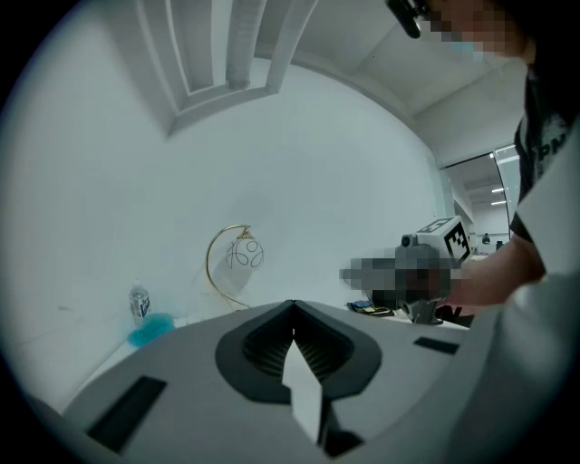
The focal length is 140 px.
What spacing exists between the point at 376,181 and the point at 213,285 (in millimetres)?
1079

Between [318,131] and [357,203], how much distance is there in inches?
18.57

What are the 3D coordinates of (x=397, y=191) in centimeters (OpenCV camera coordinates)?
(81.2, -30.9, 86.1)

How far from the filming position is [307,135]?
65.1 cm

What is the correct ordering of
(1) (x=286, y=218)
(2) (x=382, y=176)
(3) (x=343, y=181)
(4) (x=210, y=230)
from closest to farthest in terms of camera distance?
1. (4) (x=210, y=230)
2. (1) (x=286, y=218)
3. (3) (x=343, y=181)
4. (2) (x=382, y=176)

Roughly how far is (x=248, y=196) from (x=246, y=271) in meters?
0.31

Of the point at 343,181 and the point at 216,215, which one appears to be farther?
the point at 343,181

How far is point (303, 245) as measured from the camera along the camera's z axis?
0.61 meters

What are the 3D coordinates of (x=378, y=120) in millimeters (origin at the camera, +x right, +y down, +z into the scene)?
(780, -990, 886)

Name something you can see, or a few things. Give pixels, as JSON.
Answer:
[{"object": "small bottle", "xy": [139, 302]}]

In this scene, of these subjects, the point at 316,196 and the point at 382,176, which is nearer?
the point at 316,196

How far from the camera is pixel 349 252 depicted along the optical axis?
685mm

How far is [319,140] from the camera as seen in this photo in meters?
0.67

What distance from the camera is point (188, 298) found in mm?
454

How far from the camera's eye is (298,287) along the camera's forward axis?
1.946 ft

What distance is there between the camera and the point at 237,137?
54.3 cm

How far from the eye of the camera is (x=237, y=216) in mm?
532

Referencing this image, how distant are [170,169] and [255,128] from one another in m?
0.44
